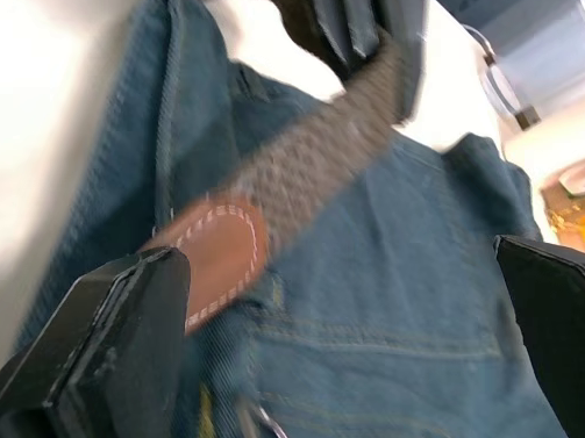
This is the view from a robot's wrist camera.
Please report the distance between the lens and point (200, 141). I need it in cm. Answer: Estimated at 17.7cm.
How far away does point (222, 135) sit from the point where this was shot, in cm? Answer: Looks like 18.7cm.
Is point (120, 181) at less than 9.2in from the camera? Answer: Yes
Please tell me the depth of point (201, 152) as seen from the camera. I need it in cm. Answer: Around 17.5cm.
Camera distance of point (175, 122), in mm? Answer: Around 170mm.
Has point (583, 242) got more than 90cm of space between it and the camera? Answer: No
